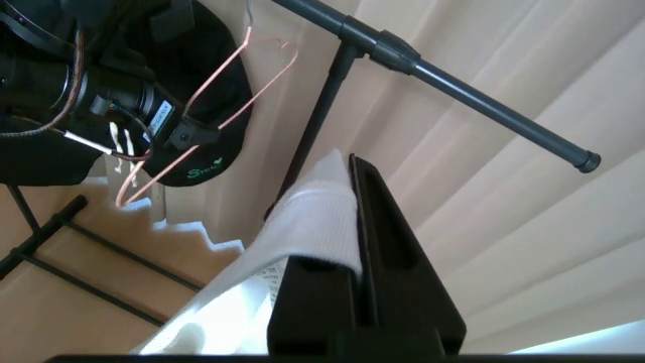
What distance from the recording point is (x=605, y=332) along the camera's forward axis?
92.5cm

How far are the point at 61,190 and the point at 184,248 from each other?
53.2 centimetres

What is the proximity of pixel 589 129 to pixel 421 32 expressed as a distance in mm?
348

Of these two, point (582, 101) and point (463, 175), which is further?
point (463, 175)

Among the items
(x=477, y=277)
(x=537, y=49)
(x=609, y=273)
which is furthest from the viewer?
(x=477, y=277)

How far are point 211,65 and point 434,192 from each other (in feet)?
1.921

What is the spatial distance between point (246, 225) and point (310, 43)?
82.6 centimetres

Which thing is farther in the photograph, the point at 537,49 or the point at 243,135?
the point at 243,135

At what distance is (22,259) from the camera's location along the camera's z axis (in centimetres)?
111.0

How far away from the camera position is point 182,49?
0.540 meters

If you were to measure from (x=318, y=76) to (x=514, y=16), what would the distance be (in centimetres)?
36.8

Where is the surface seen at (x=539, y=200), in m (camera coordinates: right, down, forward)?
(0.488, 0.039, 0.725)

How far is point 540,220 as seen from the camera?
0.763 m

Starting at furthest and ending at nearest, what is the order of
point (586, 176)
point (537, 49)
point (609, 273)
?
point (609, 273) → point (586, 176) → point (537, 49)

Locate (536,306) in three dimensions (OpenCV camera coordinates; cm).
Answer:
(65.4, 37.4, 98.3)

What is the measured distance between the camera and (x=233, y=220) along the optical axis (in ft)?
4.097

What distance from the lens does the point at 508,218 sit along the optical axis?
794 millimetres

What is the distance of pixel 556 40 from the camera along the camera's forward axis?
20.15 inches

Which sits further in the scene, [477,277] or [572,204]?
[477,277]

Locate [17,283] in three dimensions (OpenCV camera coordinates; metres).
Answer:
(-1.013, 0.336, 1.074)

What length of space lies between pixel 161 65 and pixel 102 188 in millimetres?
1072

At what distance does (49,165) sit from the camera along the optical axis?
0.592m

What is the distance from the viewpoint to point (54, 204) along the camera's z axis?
4.087 feet
